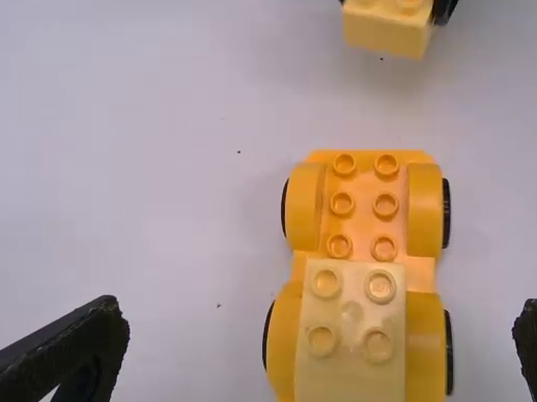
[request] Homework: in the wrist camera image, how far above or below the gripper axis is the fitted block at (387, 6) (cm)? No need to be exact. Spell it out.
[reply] up six centimetres
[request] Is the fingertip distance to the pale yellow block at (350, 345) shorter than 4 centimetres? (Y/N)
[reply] Y
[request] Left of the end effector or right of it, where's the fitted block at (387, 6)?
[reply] right
